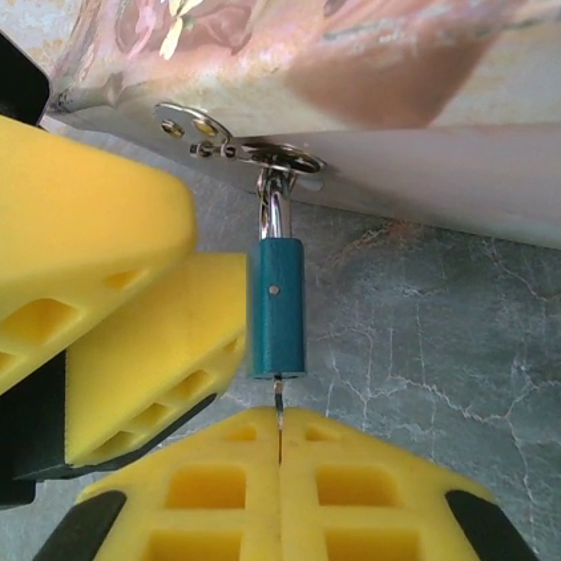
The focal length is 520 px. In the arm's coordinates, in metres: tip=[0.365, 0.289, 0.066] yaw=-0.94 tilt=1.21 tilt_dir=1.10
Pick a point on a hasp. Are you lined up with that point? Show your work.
Hasp: at (251, 156)
Where the gripper would land, going straight down: (443, 456)
Gap right in the image ≈ 0.011 m, ignoring height (the point only appears left of the landing spot because of the viewpoint)
Gap up in the image ≈ 0.046 m
Image right, in the arm's axes = (cos(yaw), sin(yaw)) = (cos(-0.94), sin(-0.94)) = (0.590, -0.808)
Image up, in the arm's axes = (-sin(yaw), cos(yaw)) = (0.808, 0.590)
Move = gap right · image right + gap up · image up = 0.011 · (0.590, -0.808) + 0.046 · (0.808, 0.590) = (0.044, 0.018) m
Target = tip + move = (0.365, 0.289) + (0.044, 0.018) = (0.409, 0.307) m
Length of the move = √(0.044² + 0.018²) = 0.048 m
Lined up (within 0.02 m)? 0.048 ≥ 0.02, so no
